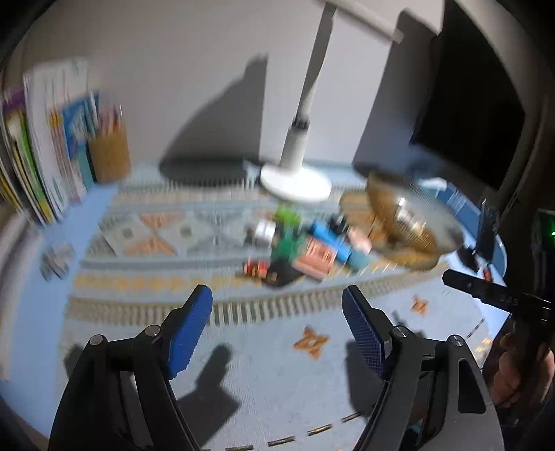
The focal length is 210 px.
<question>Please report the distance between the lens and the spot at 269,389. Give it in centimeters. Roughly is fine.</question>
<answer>about 17 centimeters</answer>
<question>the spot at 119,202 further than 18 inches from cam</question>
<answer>no</answer>
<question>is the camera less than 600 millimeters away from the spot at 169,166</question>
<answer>yes</answer>
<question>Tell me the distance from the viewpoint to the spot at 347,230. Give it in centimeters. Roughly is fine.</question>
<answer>about 36 centimeters</answer>
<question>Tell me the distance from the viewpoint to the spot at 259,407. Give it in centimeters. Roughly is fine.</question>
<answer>about 15 centimeters</answer>
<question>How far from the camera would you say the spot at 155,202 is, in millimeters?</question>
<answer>about 342 millimeters</answer>
